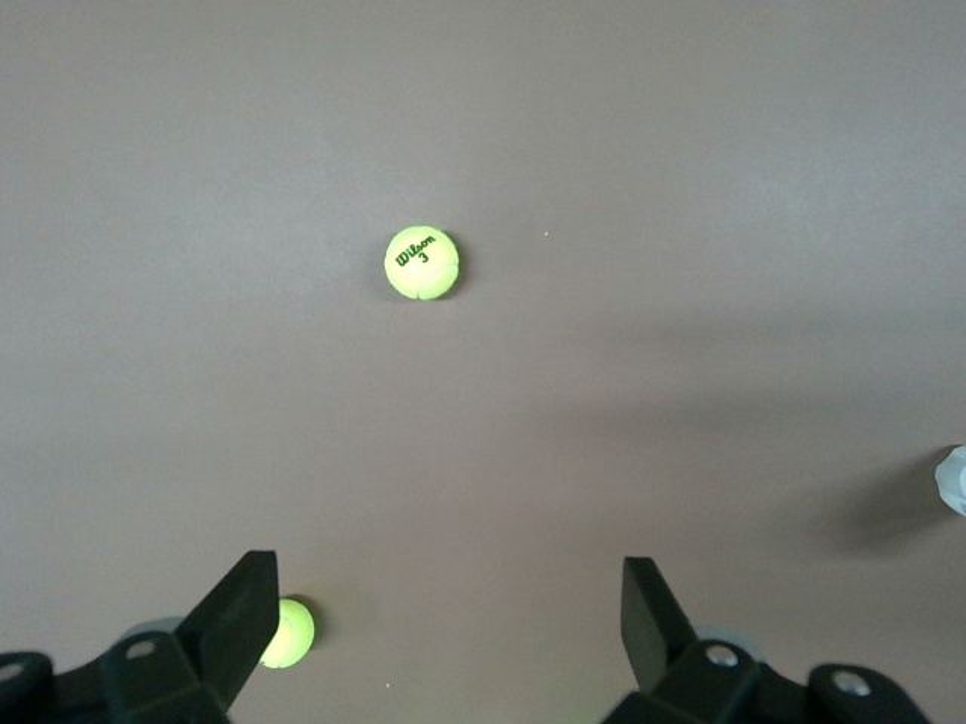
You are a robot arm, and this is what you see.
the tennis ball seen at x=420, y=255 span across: 6.6 cm
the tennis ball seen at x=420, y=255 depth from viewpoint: 52.5 cm
